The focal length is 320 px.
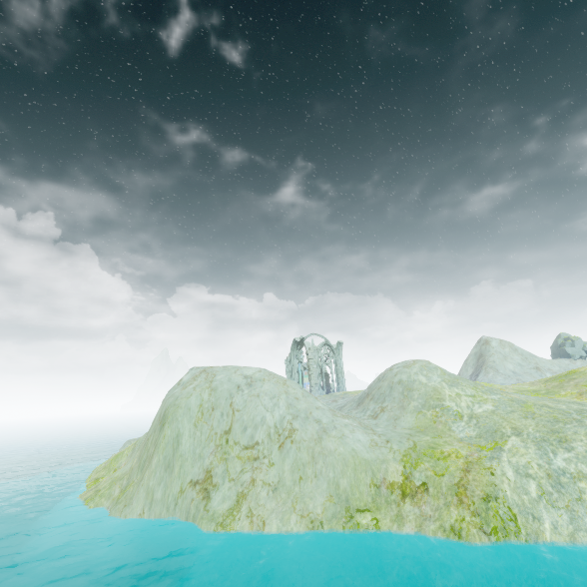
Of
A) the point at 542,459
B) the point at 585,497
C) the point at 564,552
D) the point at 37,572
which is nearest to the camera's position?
the point at 564,552

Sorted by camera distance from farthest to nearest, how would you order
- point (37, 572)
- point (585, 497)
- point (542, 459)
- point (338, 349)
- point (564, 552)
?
point (338, 349) → point (37, 572) → point (542, 459) → point (585, 497) → point (564, 552)

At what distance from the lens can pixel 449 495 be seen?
46.4 ft

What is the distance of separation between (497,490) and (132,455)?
27.0 m

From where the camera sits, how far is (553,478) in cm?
1365

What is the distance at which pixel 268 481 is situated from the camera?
670 inches

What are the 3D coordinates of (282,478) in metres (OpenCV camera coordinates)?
(-0.64, 10.26, 17.04)

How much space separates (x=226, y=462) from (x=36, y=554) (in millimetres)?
11791

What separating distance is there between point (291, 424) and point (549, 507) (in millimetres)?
12365

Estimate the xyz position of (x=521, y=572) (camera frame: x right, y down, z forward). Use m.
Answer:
(8.32, 10.31, 11.35)

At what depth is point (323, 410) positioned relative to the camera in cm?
2028

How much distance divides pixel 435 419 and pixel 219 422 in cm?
1359

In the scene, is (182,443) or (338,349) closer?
(182,443)

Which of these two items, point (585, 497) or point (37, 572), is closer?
point (585, 497)

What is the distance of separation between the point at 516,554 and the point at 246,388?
15.8 metres

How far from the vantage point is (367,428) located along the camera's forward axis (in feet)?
63.9

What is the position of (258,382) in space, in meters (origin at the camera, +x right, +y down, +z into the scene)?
(-2.53, 6.59, 22.42)

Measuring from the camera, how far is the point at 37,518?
24753mm

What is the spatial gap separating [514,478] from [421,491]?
4034mm

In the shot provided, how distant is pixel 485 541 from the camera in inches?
482

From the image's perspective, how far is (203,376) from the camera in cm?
2383

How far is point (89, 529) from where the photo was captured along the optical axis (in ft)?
61.4

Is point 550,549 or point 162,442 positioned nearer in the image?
point 550,549
